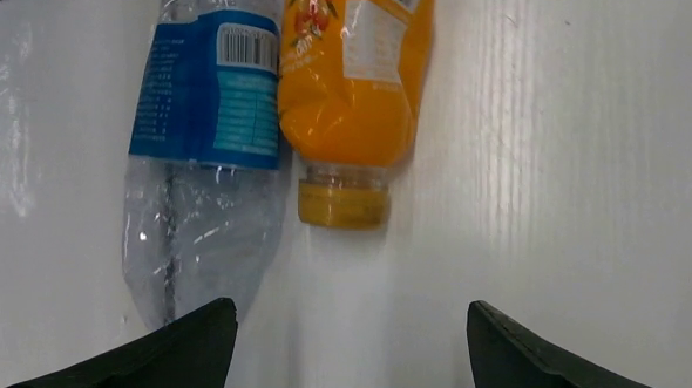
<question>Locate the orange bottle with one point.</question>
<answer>(354, 84)</answer>
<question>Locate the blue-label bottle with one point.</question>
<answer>(204, 137)</answer>
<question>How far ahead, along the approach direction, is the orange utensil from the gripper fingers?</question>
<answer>not visible</answer>
